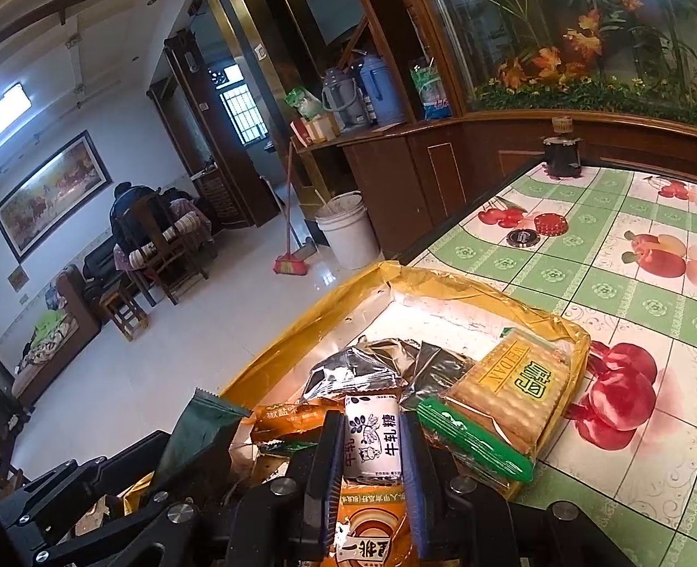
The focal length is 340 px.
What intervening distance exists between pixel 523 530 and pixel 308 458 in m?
0.06

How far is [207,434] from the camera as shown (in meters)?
0.15

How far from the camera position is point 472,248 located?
0.35m

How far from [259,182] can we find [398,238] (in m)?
2.48

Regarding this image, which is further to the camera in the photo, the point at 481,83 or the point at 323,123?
the point at 323,123

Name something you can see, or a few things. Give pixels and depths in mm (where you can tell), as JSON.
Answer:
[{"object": "small white nougat candy packet", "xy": [374, 439], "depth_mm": 105}, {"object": "yellow tray", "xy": [449, 281], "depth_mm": 248}, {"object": "dark jar", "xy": [562, 157], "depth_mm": 415}, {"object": "green checked fruit-print cloth", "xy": [692, 284]}]

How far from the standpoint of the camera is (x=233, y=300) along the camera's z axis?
2364 mm

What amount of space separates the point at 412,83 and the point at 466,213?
119.4 cm

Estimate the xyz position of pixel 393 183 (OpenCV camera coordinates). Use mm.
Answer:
(198, -463, 1511)

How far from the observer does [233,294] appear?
2.44 metres

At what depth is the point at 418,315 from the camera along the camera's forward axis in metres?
0.28

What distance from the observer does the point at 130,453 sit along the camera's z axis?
138mm

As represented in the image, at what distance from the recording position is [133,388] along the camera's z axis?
77.00 inches

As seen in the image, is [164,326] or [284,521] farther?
[164,326]

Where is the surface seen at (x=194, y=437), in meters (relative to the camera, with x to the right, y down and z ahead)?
(-0.082, 0.077, 0.151)

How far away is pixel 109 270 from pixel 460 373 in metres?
4.50

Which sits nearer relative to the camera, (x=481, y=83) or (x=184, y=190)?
(x=481, y=83)

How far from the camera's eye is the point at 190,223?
2.97 m
